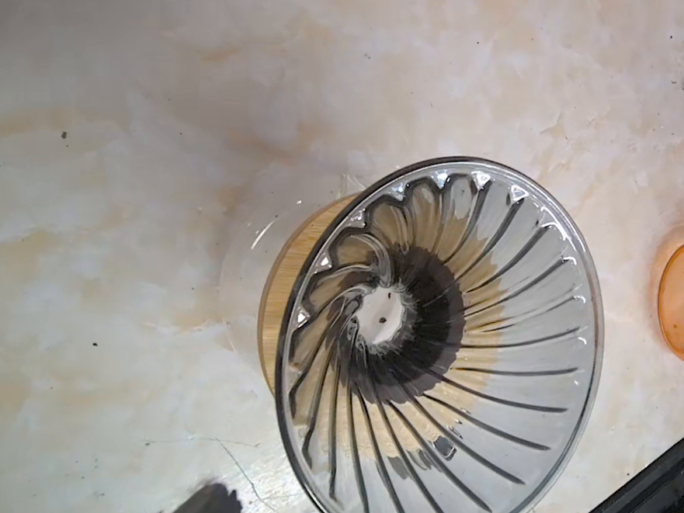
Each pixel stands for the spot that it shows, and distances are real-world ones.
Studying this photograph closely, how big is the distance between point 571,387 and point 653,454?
324 millimetres

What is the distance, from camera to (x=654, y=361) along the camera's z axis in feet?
1.330

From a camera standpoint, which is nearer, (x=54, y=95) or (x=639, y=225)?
(x=54, y=95)

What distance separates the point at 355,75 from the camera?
32.5cm

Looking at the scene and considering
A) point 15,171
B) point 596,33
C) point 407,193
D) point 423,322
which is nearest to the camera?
point 407,193

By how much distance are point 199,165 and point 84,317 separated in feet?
0.285

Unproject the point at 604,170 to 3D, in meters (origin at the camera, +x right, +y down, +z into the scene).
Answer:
(0.212, -0.065, 0.382)

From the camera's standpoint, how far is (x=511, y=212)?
166 millimetres

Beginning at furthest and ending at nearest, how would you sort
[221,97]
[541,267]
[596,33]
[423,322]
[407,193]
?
[596,33], [221,97], [423,322], [541,267], [407,193]

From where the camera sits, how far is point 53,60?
286mm

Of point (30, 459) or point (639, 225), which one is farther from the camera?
point (639, 225)

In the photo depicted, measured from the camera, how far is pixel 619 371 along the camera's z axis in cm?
39.5

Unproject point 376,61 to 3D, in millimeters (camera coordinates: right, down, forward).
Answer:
(24, -115, 327)

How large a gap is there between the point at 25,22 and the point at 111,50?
34 mm

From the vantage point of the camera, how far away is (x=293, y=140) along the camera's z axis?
317mm

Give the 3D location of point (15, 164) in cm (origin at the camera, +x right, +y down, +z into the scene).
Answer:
(-14.3, -4.1, 28.4)

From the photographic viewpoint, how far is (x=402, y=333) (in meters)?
0.227

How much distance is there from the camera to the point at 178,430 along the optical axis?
0.308 metres

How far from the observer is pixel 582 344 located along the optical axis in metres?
0.173

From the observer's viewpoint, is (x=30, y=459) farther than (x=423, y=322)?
Yes

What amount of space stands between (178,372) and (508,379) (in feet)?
0.604

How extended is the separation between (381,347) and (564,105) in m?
0.257

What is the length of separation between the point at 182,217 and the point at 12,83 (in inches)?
3.51
